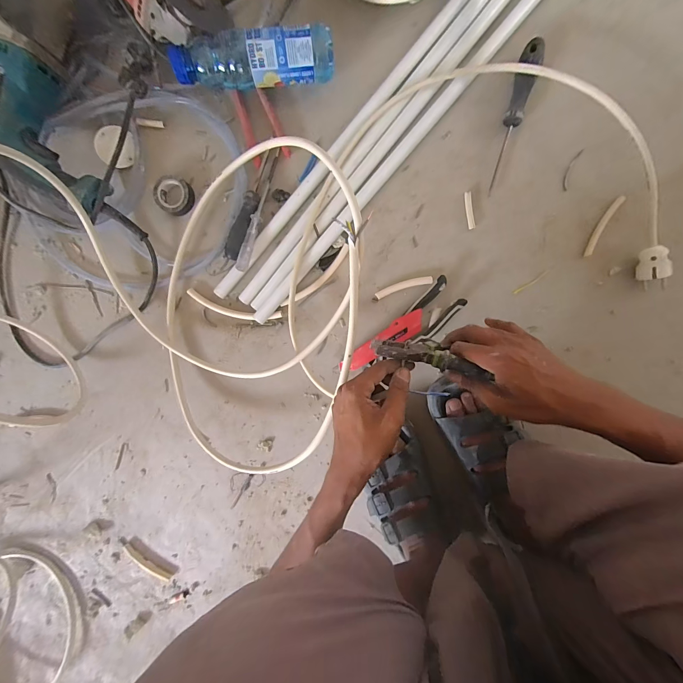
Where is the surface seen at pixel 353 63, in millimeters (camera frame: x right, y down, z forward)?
(17, -399, 452)

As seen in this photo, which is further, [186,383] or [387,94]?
[186,383]

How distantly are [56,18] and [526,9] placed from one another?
63.3cm

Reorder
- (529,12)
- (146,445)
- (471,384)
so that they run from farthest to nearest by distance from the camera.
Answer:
(146,445) → (529,12) → (471,384)

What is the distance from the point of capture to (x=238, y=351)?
1.704ft

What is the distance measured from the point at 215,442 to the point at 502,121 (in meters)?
0.657

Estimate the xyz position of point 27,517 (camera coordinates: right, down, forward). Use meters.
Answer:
(-0.576, 0.323, 0.577)

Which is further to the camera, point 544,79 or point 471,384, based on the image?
point 544,79

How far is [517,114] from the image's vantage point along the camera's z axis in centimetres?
42.8

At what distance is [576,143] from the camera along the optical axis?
44.2 centimetres

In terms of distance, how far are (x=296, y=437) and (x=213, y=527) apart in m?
0.225

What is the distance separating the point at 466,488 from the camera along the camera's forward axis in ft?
1.611

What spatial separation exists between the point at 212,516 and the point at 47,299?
1.542 feet

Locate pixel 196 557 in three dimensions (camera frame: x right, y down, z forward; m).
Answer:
(-0.255, 0.381, 0.554)

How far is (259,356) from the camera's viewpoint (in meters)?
0.514

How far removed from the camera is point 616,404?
28.6 centimetres

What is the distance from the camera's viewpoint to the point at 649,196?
1.362ft

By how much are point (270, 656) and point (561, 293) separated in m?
0.523

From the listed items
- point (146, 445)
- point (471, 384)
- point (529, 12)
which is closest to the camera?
point (471, 384)

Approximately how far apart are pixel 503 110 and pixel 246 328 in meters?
0.492

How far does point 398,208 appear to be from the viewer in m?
0.478

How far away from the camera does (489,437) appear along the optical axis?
430 mm

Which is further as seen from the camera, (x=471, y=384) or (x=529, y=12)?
(x=529, y=12)
